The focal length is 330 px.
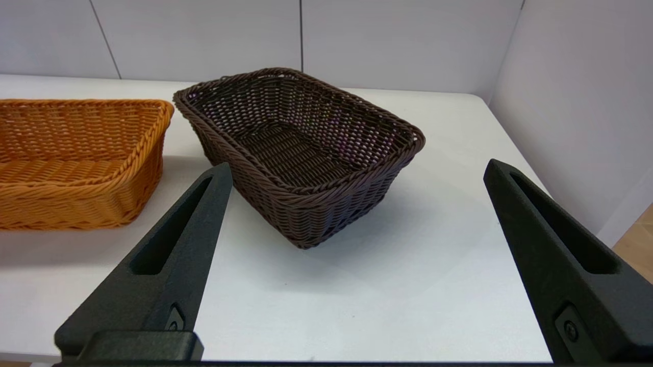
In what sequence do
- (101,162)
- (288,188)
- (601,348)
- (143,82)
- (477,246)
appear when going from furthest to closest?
(143,82) → (101,162) → (477,246) → (288,188) → (601,348)

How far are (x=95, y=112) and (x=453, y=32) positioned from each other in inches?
25.57

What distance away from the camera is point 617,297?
70 millimetres

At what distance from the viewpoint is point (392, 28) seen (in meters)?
0.663

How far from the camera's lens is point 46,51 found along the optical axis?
2.453ft

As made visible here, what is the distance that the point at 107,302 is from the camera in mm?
69

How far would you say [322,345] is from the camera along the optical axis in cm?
29.9

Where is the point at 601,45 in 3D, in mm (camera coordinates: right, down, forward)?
(370, -187, 442)

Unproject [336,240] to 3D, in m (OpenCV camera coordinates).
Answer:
(0.011, 0.069, 0.396)

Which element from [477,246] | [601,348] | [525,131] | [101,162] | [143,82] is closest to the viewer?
[601,348]

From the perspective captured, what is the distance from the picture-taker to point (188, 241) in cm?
8.6

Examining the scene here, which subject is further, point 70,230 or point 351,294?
point 70,230

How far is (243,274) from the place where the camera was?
359 mm

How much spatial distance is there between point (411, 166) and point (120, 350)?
0.487 metres

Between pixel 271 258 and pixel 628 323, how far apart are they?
0.340 meters

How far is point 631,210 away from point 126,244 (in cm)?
62.0

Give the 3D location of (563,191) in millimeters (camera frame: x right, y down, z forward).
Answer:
(365, 13, 505)

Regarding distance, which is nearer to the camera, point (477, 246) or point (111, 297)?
point (111, 297)

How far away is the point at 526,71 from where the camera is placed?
1.987ft

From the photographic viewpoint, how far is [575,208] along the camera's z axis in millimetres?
481

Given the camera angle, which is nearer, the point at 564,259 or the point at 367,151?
the point at 564,259

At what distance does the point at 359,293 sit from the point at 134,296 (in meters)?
0.293

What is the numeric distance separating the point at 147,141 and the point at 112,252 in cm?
13.7
